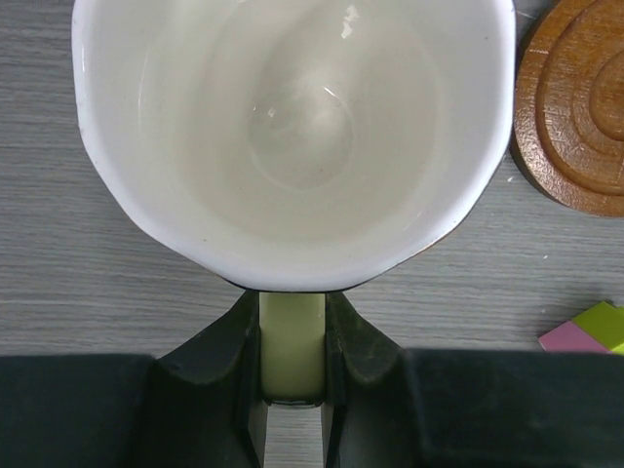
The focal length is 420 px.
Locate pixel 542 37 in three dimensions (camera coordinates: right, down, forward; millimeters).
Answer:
(98, -84, 182)

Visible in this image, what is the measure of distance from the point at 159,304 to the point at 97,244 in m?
0.045

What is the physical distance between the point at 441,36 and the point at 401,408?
7.5cm

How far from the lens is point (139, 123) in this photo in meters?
0.090

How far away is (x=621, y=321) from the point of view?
20.6cm

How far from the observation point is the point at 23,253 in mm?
216

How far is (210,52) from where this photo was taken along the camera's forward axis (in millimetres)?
104

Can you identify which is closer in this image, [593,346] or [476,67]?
[476,67]

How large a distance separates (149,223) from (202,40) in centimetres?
4.8

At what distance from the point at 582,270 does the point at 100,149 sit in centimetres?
23.0

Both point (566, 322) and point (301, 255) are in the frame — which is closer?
point (301, 255)

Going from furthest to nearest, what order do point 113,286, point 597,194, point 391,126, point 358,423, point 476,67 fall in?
point 113,286, point 597,194, point 391,126, point 476,67, point 358,423

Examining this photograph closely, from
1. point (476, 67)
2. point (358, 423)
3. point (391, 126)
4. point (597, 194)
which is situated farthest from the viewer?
point (597, 194)

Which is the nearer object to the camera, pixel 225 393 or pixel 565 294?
pixel 225 393

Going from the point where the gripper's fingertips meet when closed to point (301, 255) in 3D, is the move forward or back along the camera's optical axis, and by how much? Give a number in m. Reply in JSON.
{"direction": "back", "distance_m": 0.061}

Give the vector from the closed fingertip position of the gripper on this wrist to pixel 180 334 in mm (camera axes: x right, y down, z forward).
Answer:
(-65, 37, 79)

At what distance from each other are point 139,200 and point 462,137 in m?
0.067

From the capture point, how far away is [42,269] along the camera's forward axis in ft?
0.717

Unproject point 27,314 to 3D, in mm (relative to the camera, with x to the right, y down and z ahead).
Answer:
(-157, 44, 225)

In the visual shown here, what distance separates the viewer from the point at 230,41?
4.18 inches

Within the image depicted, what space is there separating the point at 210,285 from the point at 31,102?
123mm

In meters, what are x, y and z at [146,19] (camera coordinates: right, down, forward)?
(-0.034, -0.044, 0.086)

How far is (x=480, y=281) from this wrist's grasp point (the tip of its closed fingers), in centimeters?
11.8

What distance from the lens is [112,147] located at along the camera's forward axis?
8.3 centimetres

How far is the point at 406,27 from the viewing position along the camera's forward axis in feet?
0.304

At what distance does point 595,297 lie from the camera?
0.223 meters

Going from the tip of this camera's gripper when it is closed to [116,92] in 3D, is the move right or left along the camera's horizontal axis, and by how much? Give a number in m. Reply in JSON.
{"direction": "left", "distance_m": 0.033}
